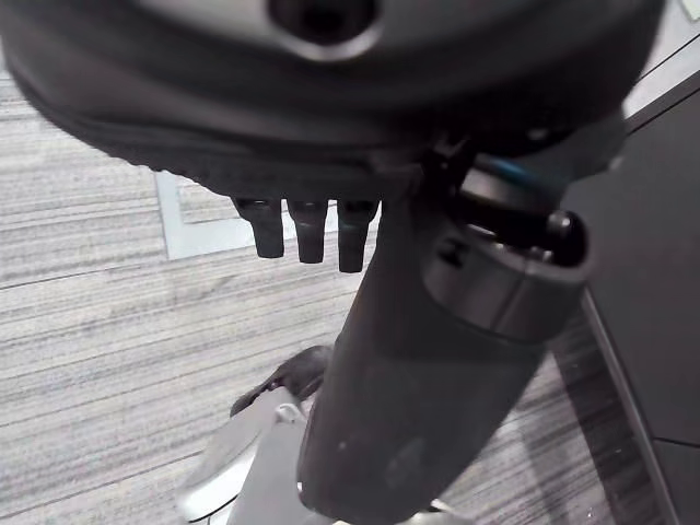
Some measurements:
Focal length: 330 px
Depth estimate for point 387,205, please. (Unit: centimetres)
7.3
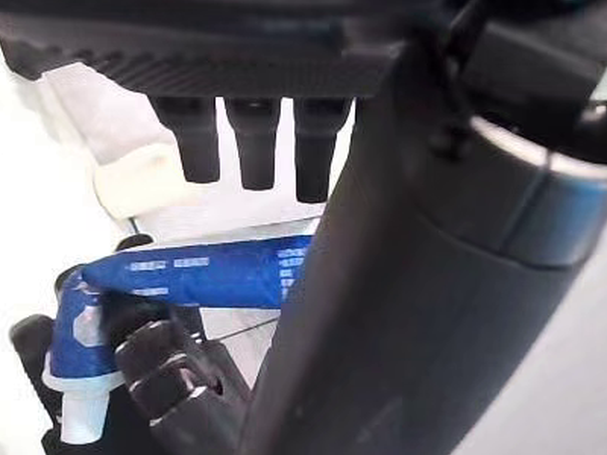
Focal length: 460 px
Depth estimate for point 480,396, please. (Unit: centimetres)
6.8
